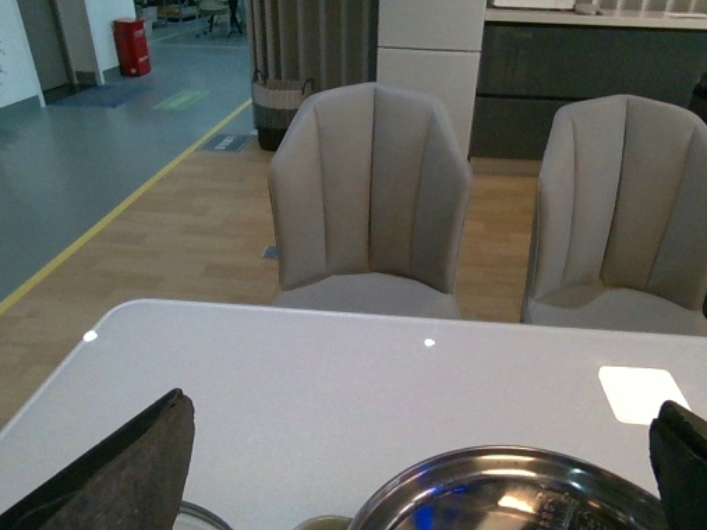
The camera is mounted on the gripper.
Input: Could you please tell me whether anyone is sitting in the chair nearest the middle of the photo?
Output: No, that chair is empty.
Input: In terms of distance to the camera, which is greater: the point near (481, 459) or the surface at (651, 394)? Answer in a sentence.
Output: The surface at (651, 394) is the more distant one.
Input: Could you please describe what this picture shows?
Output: A gripper's dark fingers are over a glossy white table with a shiny round metal object on it, with two upholstered chairs behind and a wood-look floor beyond.
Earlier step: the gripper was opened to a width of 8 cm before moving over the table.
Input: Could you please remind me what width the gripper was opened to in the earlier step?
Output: 8 cm
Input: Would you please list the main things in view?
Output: White table, two chairs, shiny metal round object, basket, red bin, cabinets, dark gripper fingers
